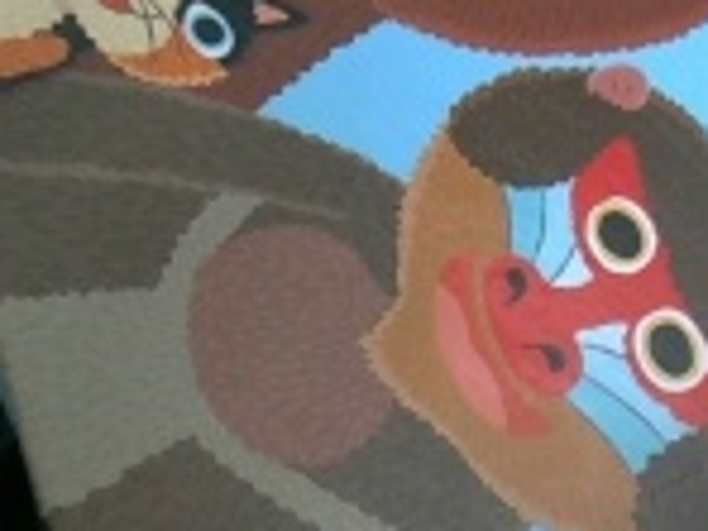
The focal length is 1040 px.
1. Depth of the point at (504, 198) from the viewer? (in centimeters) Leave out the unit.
8.8
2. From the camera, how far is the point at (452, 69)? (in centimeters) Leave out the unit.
9.2
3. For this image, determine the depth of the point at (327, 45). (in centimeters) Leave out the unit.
9.1
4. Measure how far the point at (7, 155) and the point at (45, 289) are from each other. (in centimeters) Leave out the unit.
1.1
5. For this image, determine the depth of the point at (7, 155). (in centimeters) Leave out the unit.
7.8
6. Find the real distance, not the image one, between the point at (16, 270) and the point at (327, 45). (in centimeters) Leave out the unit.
3.2
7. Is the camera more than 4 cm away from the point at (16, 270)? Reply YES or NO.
YES
